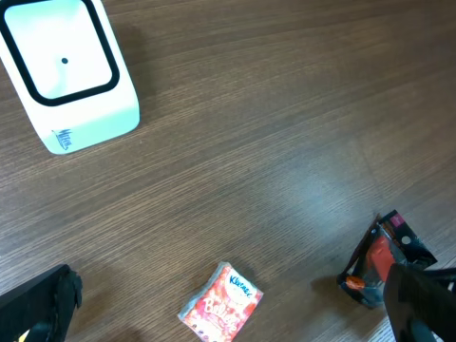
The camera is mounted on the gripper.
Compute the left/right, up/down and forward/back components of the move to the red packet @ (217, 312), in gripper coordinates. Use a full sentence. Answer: The fingertips will meet the red packet @ (217, 312) after a gripper-frame move of 1.3 centimetres to the left, 17.4 centimetres down and 13.1 centimetres forward.
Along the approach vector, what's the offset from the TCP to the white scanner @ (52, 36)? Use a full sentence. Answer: The white scanner @ (52, 36) lies ahead of the gripper tips, along the gripper axis, by 19.9 centimetres.
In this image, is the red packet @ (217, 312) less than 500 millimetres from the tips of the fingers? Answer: Yes
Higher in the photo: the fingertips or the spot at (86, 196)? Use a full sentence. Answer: The spot at (86, 196) is higher in the photo.
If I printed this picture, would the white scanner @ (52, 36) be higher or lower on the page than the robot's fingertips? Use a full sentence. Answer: The white scanner @ (52, 36) is higher in the picture.
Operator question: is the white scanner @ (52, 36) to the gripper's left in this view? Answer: Yes
